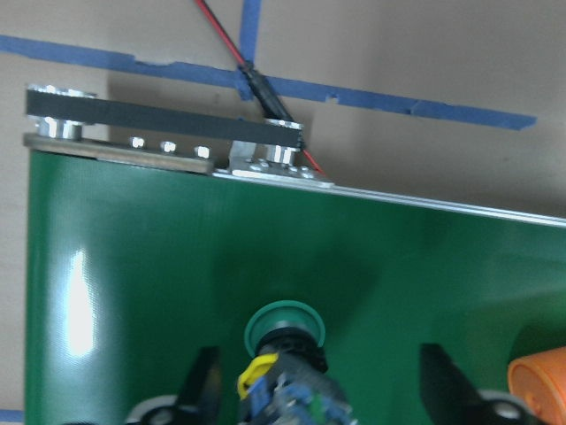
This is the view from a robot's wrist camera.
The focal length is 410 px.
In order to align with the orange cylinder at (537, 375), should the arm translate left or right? right
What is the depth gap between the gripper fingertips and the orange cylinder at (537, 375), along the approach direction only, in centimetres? 3
